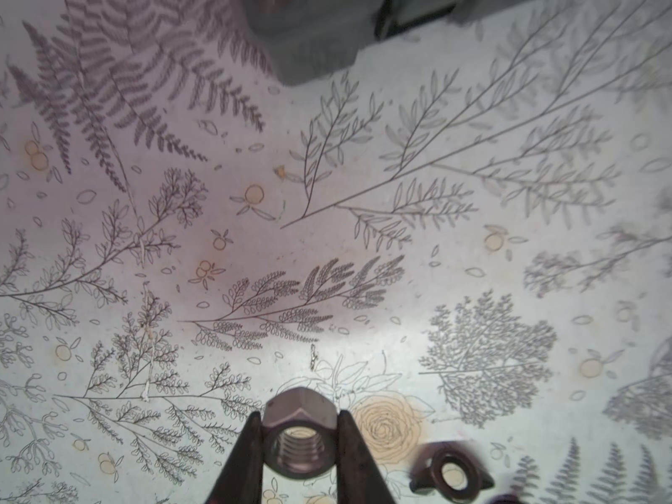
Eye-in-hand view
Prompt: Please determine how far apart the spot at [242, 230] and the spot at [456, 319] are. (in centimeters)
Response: 10.7 cm.

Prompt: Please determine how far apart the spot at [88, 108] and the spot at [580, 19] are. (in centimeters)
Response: 20.4 cm.

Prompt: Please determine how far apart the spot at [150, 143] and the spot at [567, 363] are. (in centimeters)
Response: 21.5 cm.

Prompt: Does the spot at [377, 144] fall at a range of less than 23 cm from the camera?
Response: Yep.

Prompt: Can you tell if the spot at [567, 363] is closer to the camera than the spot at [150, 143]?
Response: Nope.

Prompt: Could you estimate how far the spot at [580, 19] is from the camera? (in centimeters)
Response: 12.2 cm.

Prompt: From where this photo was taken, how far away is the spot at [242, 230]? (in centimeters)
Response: 12.9 cm.

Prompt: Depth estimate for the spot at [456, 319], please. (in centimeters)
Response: 13.8 cm.

